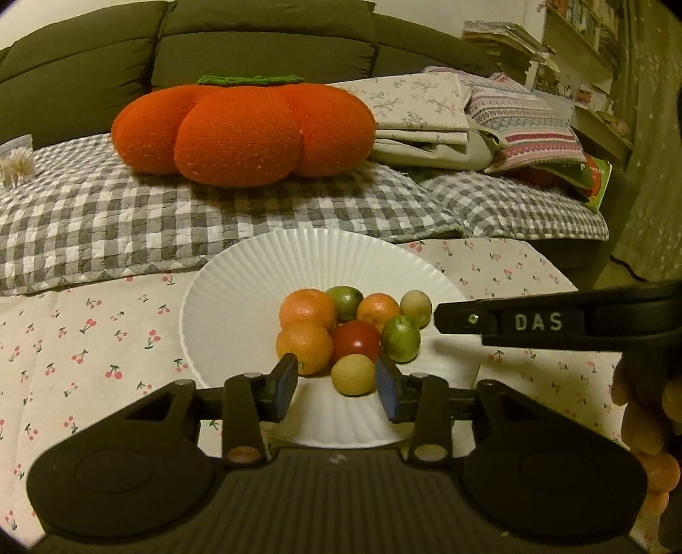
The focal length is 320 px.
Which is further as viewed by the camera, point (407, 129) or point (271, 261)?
point (407, 129)

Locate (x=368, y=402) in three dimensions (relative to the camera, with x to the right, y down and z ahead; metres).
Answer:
(0.019, 0.071, 0.185)

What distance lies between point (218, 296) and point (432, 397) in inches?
7.04

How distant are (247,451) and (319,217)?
0.969 feet

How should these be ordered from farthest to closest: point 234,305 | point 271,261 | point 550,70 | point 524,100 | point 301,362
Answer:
point 550,70 > point 524,100 > point 271,261 > point 234,305 > point 301,362

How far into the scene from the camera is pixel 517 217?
449mm

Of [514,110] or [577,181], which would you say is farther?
[577,181]

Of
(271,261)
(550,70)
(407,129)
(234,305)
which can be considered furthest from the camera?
(550,70)

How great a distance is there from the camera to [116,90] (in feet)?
1.691

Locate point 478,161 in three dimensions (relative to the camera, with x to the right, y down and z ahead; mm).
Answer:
(264, -235, 521)

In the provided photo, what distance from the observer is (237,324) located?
0.217 meters

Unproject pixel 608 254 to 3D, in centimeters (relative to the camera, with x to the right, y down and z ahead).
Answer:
(84.0, -10.1, 71.5)

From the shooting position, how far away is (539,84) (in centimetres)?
107.6

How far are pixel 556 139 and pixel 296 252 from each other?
62.3 centimetres

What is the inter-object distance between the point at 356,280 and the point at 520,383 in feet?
0.565

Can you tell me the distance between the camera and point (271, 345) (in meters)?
0.222

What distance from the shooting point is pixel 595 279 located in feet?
2.509

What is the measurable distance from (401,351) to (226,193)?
9.46 inches

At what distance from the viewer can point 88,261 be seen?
0.239 m

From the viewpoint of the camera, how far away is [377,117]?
0.517 m

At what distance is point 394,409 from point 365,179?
35.6 cm

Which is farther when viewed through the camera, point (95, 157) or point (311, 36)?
point (311, 36)

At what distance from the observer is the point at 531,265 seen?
373 mm
